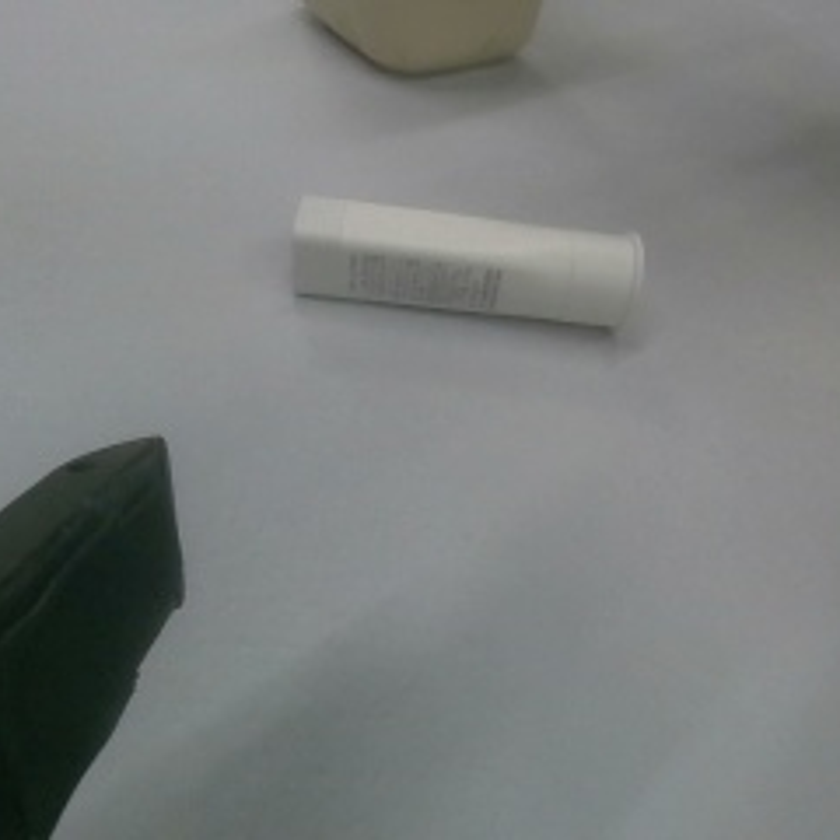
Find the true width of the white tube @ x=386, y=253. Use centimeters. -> 2.3 cm
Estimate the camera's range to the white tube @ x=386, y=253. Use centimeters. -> 18.9 cm
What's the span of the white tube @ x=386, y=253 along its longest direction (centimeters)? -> 8.7 cm
